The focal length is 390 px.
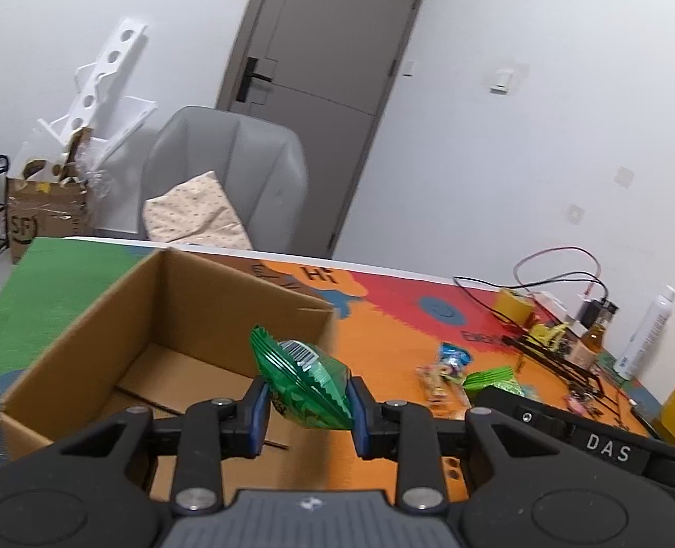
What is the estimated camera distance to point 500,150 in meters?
1.305

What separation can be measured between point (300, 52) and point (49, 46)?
51.18 inches

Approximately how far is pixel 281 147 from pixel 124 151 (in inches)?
42.13

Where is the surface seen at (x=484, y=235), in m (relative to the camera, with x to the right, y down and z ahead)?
(0.539, -0.145, 1.349)

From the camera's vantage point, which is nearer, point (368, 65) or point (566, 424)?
point (566, 424)

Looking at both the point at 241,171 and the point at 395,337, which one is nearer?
the point at 395,337

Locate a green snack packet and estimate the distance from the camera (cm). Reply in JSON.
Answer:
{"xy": [301, 378], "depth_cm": 13.2}

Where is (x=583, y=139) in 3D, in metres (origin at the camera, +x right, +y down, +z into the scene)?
(0.776, -0.426, 0.982)

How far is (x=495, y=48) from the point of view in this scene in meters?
1.324

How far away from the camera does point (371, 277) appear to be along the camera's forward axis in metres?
0.684

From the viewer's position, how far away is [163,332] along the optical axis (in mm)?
326

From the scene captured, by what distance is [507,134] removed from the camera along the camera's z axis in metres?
1.281

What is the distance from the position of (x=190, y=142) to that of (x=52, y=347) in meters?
0.999

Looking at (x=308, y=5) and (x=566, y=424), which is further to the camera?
(x=308, y=5)

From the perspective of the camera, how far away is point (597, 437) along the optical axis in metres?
0.112

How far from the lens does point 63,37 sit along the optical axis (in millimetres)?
1245

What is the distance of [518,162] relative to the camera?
1228mm

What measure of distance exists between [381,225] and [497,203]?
2.493 feet
